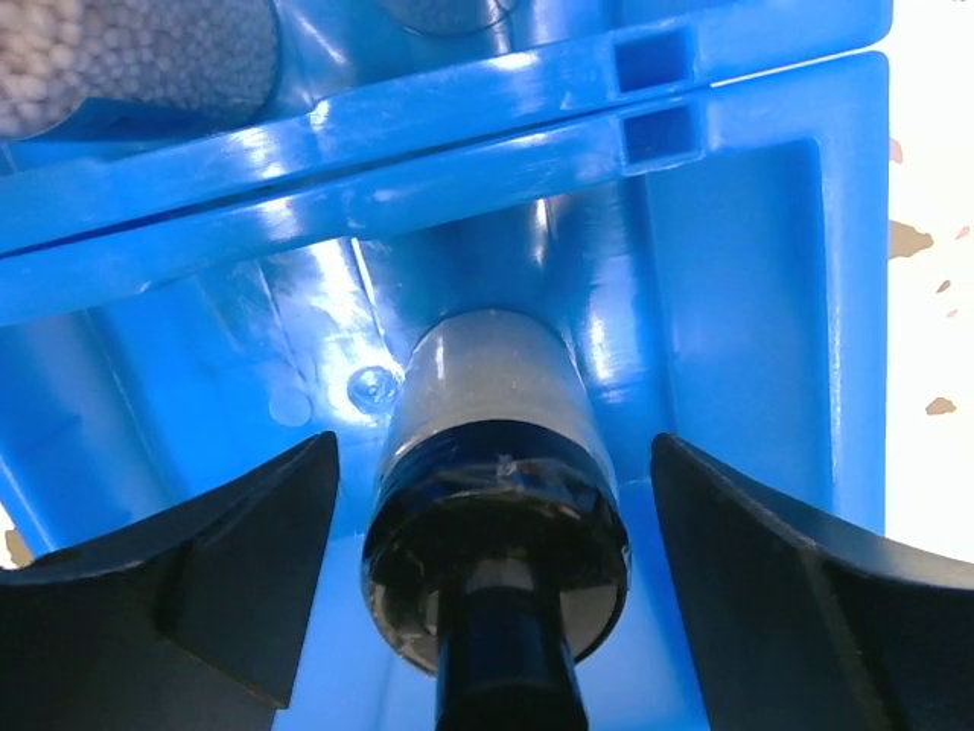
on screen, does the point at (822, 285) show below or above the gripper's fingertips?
Above.
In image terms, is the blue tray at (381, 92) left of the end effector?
yep
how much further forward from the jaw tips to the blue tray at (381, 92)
Approximately 1.1 cm.
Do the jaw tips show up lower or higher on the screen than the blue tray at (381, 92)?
Lower.
